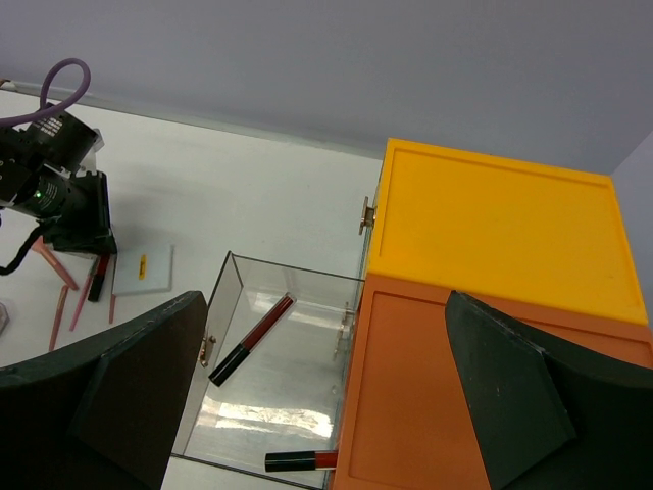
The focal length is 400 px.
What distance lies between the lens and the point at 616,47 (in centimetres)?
51.5

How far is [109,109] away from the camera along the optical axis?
76.3 centimetres

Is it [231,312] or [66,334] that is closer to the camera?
[231,312]

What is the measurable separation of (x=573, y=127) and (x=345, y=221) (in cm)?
38.8

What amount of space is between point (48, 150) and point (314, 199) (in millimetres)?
373

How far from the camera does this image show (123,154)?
0.69m

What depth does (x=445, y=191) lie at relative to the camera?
0.38m

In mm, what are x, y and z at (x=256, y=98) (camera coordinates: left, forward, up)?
(117, 708, 255)

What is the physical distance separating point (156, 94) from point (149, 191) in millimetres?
216

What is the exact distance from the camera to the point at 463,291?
32.9 centimetres

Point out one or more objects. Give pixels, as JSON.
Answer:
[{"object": "clear drawer", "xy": [204, 346]}]

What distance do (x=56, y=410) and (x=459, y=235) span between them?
336mm

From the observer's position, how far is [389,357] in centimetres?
29.7

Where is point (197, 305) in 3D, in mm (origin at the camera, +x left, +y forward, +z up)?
(44, 140, -22)

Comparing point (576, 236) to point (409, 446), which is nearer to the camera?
point (409, 446)

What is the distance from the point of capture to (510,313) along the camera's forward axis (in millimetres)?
318

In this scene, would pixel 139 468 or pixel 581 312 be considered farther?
pixel 581 312

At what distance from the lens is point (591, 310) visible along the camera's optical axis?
32.3 centimetres
